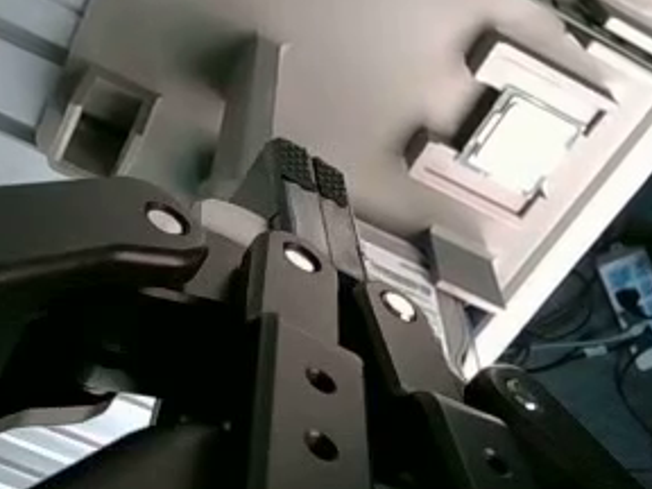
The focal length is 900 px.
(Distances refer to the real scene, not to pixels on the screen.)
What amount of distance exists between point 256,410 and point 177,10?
285 mm

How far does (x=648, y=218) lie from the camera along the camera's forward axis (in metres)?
1.330

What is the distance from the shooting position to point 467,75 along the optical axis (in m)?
0.363

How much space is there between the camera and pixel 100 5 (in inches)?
13.52

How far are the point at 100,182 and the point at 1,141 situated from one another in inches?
11.42

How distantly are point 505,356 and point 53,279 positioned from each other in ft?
4.604

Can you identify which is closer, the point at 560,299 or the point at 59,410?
the point at 59,410

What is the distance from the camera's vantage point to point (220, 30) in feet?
1.146

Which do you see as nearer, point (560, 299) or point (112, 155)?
point (112, 155)

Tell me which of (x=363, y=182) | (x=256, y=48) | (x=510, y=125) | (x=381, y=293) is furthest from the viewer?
(x=363, y=182)

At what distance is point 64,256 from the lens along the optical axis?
3.74 inches

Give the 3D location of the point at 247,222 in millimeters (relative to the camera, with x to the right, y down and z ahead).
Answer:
(-12, -3, 140)

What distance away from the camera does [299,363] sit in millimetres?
96

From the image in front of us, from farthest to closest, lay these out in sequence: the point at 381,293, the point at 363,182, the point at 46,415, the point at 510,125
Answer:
1. the point at 363,182
2. the point at 510,125
3. the point at 381,293
4. the point at 46,415

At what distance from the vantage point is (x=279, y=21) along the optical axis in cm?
34.9

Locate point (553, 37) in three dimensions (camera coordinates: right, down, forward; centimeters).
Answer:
(8.7, -8.0, 35.5)

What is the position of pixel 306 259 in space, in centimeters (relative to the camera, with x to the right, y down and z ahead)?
(-0.3, 0.2, 12.6)

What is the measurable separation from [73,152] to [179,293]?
249mm

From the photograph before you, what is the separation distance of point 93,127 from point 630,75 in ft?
0.700

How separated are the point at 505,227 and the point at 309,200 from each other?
26.3cm

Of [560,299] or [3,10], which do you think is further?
[560,299]

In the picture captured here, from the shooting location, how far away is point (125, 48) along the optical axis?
353mm

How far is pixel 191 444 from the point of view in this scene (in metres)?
0.086
